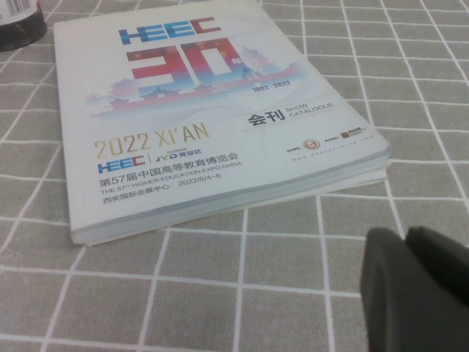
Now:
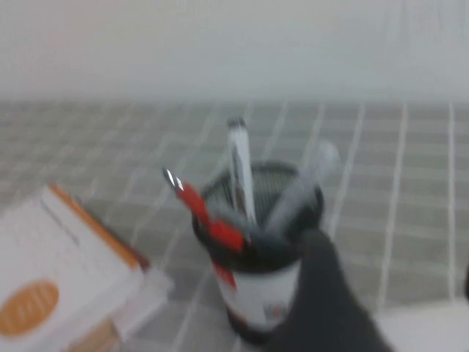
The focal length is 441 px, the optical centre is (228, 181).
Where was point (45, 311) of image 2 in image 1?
out of view
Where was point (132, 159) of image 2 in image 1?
out of view
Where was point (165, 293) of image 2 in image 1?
out of view
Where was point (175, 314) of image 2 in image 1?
out of view
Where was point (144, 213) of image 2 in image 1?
out of view
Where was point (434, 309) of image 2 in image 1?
[105, 21]
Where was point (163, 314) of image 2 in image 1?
out of view
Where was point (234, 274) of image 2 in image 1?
out of view
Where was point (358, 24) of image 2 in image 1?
out of view
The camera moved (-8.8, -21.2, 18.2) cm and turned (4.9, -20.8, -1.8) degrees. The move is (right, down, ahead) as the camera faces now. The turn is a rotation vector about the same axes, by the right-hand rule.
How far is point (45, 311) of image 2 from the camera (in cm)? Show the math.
In image 1: out of view, so can't triangulate
Estimated depth ~ 34.3 cm
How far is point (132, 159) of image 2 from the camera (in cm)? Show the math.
In image 1: out of view, so can't triangulate
Estimated depth ~ 58.4 cm
